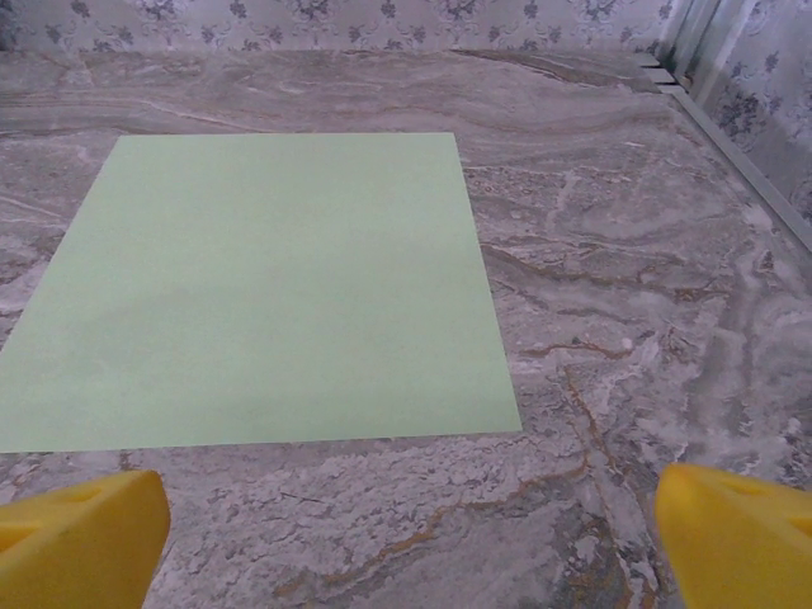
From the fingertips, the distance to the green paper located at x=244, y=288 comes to 148 millimetres.
